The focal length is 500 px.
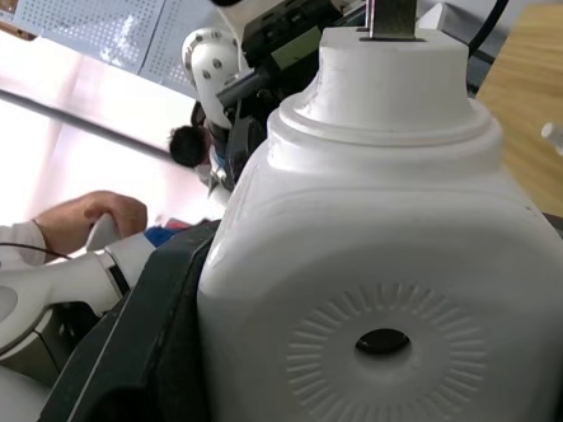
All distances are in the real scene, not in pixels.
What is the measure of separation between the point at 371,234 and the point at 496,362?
0.091 feet

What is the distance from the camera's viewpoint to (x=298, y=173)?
0.072 metres

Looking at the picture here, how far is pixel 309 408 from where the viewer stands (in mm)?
78

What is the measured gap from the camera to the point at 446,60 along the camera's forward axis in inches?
2.54

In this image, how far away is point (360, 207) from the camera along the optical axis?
0.210 ft

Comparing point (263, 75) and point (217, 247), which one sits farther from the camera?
point (263, 75)

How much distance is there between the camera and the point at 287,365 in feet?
0.243

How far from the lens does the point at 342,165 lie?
6.8cm

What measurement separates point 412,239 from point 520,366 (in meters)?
0.027

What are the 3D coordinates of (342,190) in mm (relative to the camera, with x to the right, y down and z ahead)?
(8, -3, 67)

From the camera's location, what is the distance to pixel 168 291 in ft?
0.239

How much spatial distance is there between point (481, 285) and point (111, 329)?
0.049 meters

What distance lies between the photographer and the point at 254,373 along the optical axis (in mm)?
75

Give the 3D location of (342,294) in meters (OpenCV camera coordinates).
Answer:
(0.008, 0.011, 0.068)

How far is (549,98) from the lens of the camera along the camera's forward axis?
1.614 feet

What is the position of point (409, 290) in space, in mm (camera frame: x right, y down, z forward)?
(18, 11, 67)

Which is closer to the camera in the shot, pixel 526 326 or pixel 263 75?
pixel 526 326

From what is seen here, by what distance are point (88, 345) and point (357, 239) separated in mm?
37

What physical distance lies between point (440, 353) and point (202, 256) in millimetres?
39

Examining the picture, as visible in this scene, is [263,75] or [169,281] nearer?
[169,281]

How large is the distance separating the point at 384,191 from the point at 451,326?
21 mm
